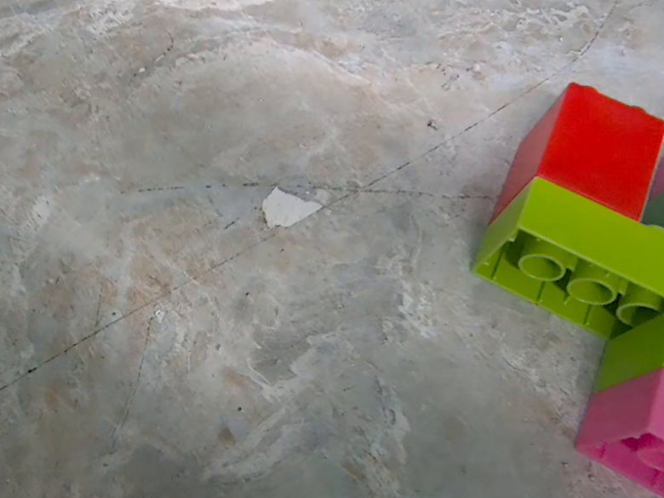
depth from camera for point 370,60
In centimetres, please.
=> 25.9 cm
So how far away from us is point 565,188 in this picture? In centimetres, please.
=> 21.1 cm
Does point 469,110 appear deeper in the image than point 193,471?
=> yes
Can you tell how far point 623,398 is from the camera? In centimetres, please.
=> 19.9 cm
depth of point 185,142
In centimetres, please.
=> 21.9 cm
